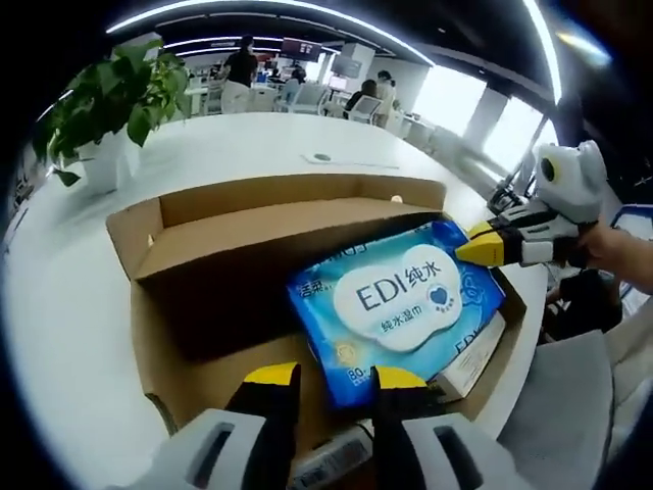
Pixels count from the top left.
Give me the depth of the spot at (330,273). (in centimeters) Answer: Estimated at 15.4 cm.
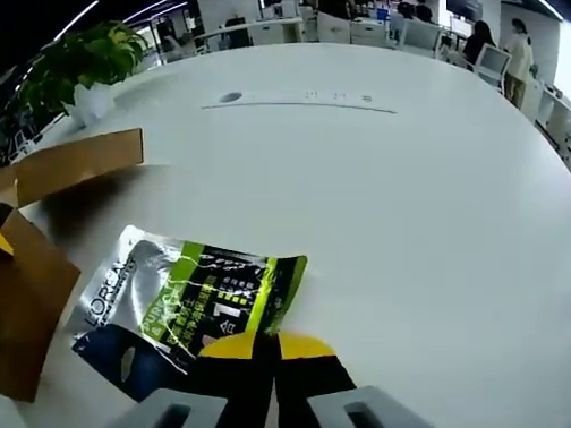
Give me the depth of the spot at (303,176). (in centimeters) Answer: Estimated at 20.2 cm.
